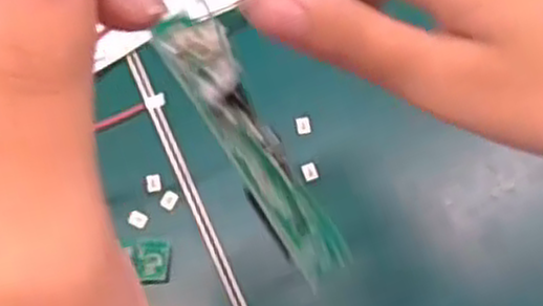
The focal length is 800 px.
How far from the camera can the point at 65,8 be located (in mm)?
122

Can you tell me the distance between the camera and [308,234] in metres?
0.220

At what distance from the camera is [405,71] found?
19.7 centimetres

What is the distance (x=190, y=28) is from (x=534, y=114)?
95 mm

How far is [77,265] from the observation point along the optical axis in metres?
0.125

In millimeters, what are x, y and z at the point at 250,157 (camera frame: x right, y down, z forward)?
(-6, 1, 219)

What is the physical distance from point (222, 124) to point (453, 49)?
6.6 centimetres

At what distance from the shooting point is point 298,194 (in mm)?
225

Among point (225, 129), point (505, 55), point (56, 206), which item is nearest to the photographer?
point (56, 206)

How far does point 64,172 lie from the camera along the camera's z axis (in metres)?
0.123

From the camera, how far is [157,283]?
1.269 feet

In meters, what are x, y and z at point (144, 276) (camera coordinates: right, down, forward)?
(-0.060, 0.058, 0.387)

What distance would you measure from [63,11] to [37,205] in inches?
1.16

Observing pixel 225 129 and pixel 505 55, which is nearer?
pixel 505 55

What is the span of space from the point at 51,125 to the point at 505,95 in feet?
0.376

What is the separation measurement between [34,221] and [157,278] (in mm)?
270

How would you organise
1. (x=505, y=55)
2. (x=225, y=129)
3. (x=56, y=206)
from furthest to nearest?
(x=225, y=129) → (x=505, y=55) → (x=56, y=206)

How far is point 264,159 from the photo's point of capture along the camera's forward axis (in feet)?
0.729

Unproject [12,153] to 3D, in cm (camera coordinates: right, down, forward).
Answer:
(-3.8, 0.0, 12.0)

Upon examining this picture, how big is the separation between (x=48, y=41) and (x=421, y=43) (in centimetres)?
10.4

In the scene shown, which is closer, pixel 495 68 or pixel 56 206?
pixel 56 206

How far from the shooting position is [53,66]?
120mm
